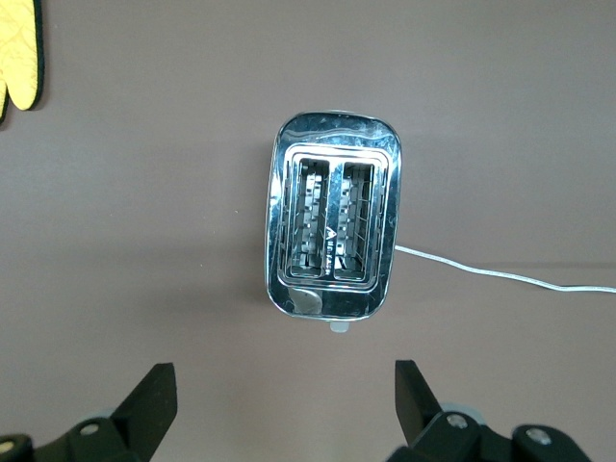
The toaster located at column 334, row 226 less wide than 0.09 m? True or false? false
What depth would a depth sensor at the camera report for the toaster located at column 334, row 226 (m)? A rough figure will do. 0.45 m
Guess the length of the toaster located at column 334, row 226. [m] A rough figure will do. 0.25 m
